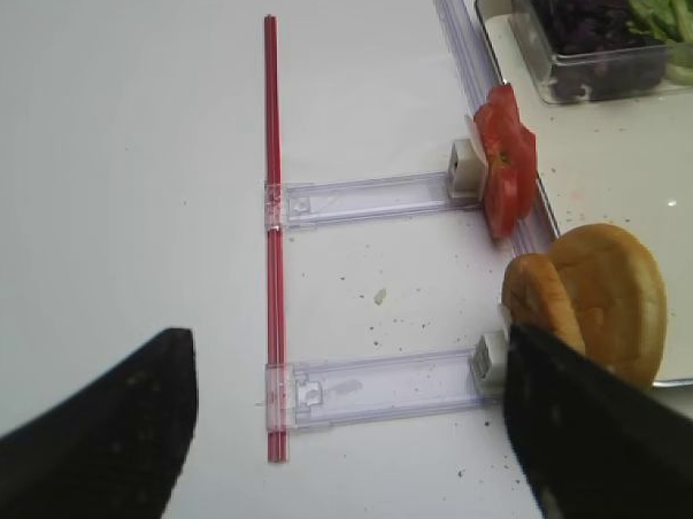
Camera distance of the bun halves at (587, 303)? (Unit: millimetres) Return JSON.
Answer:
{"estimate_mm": 287}
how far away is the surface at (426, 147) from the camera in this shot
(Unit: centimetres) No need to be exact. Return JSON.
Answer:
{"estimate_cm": 43}
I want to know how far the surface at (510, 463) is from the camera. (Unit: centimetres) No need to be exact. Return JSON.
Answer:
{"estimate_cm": 31}
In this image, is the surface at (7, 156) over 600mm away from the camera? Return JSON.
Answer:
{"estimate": false}
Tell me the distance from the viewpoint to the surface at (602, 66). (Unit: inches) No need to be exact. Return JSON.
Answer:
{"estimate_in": 16}
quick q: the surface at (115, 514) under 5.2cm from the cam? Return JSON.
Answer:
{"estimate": false}
